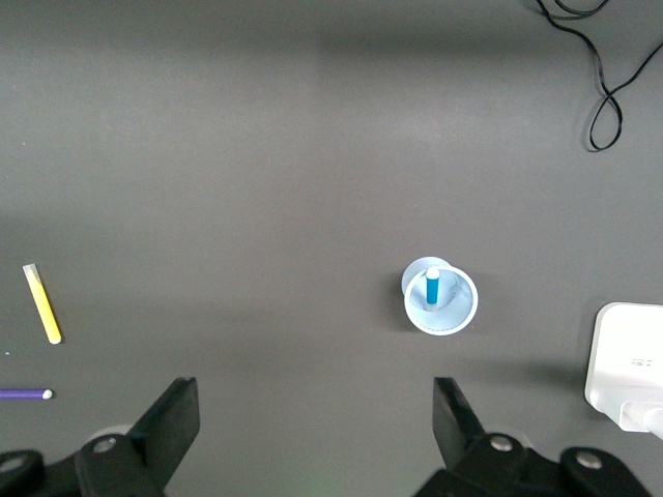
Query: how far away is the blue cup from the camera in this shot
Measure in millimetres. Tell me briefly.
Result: It's about 547mm away.
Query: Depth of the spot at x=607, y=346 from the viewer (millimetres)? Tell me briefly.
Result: Looks like 579mm.
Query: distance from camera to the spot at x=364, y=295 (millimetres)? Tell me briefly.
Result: That's 602mm.
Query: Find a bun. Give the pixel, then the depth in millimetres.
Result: I can't tell, because I don't see any bun.
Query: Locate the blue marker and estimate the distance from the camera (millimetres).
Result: x=432, y=288, 501mm
